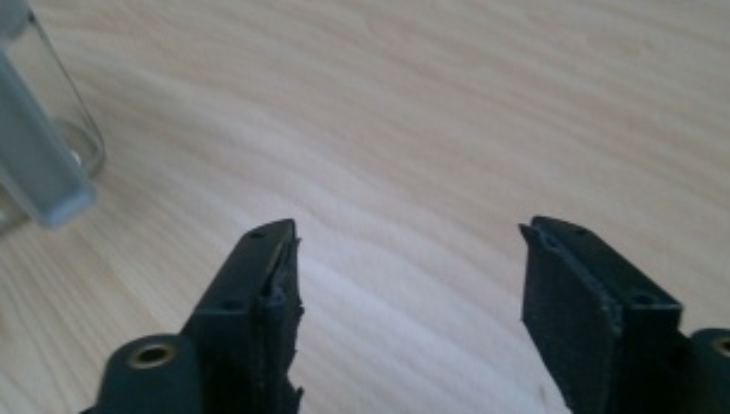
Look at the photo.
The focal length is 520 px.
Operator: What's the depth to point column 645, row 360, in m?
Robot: 0.071 meters
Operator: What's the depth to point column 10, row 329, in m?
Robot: 0.179 meters
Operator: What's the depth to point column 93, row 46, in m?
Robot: 0.300 meters
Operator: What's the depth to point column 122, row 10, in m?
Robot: 0.326 meters
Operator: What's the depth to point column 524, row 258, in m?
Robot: 0.190 meters
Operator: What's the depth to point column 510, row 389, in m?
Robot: 0.159 meters
